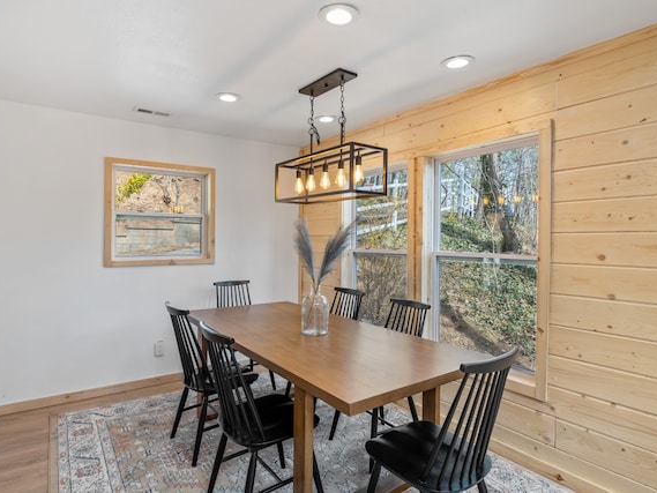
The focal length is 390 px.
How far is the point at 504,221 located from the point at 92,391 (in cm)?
359

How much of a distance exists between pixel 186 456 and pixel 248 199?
2.60 meters

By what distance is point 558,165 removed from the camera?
7.61 ft

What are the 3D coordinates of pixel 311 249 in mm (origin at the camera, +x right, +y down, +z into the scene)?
(-109, 21, 2453)

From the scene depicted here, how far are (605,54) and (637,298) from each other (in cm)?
129

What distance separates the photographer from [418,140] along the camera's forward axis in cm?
320

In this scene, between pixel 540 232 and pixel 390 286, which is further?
pixel 390 286

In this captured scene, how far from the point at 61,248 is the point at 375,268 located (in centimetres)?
275

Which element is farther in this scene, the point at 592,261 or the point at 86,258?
the point at 86,258

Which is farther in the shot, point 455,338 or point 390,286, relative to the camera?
point 390,286

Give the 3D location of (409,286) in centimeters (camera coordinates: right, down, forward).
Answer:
(66, 33, 325)

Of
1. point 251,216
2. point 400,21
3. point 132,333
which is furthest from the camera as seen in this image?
point 251,216

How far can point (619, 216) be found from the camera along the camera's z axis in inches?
81.7

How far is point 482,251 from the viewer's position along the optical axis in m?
2.86

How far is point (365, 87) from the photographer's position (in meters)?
2.77

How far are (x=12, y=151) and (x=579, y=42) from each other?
3.96m

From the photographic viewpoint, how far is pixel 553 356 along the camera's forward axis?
232 centimetres

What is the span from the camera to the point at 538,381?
7.80 ft

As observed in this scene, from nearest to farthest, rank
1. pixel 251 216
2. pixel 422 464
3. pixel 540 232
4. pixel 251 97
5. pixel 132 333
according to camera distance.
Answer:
pixel 422 464 → pixel 540 232 → pixel 251 97 → pixel 132 333 → pixel 251 216

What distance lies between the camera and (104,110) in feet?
10.7

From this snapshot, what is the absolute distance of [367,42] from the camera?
6.99 ft

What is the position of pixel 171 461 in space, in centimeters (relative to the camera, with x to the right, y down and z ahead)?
(-97, 132, 240)

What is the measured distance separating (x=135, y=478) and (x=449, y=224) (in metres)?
2.69
